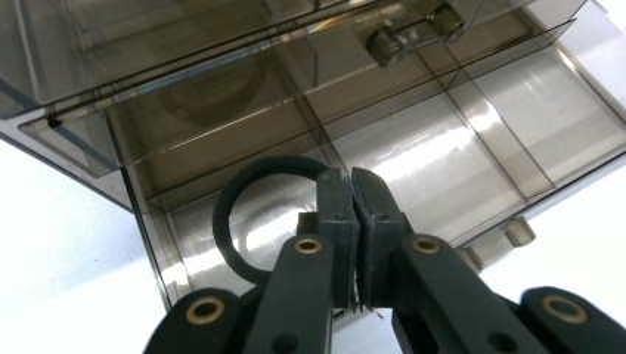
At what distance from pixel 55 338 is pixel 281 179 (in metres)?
0.104

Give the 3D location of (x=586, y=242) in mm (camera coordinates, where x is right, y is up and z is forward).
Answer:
(119, -29, 139)

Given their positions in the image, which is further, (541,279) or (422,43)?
(541,279)

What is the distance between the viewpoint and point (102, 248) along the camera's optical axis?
0.131 meters

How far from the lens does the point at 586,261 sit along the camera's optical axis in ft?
0.445

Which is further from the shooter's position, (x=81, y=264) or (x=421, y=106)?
(x=421, y=106)

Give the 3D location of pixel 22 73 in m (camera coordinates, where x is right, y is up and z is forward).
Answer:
(-0.061, 0.022, 0.067)

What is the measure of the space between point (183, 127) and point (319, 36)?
0.050 meters

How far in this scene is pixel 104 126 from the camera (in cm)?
8.5

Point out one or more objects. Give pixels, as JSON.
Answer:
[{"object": "black elastic ring", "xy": [225, 213]}]

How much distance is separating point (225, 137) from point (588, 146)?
174mm

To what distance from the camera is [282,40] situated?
0.089m

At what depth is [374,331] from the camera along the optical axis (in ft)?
0.403

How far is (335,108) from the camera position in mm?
151

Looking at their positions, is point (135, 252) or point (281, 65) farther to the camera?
point (135, 252)

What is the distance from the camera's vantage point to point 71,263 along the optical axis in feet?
0.422

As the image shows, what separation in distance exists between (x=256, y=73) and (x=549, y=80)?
0.161 metres

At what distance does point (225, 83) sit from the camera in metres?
0.093
